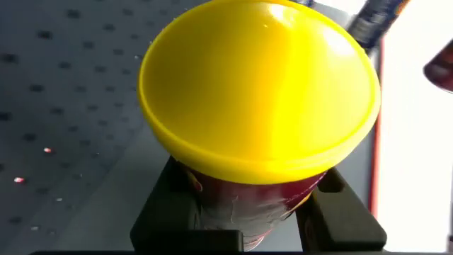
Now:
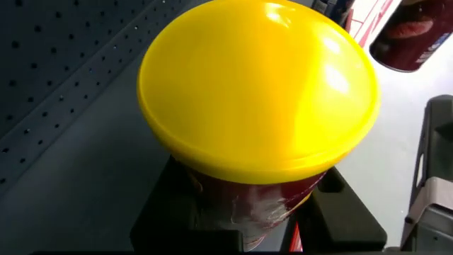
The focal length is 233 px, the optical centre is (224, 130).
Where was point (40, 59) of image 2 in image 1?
[113, 81]
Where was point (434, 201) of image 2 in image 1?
out of view
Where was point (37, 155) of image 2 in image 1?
[98, 178]
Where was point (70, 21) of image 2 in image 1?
[140, 42]
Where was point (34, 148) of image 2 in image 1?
[96, 171]
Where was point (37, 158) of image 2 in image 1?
[98, 180]
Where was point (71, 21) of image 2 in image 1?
[141, 42]
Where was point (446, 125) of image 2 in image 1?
out of view
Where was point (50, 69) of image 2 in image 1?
[118, 91]
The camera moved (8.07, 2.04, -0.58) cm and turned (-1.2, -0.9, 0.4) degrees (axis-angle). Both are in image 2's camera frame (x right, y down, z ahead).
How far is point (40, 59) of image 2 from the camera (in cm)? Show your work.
Same point in image 1: (113, 81)
Lens distortion: small
Without the rotation = (113, 81) rotated by (1.2, 0.9, -0.4) degrees = (117, 77)
Shift in x = 117 − 40 = 77 px
Pixels from centre = 117 − 224 = -107 px
Depth = (focal length × move right − pixels from centre × move ahead) / shift = (233 × 8.07 − (-107) × (-0.58)) / 77 = (1880.31 − 62.06) / 77 = 1818.25 / 77 = 23.6 cm
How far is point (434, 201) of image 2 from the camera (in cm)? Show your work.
Same point in image 1: out of view, so can't triangulate
Depth by eye ≈ 35.7 cm
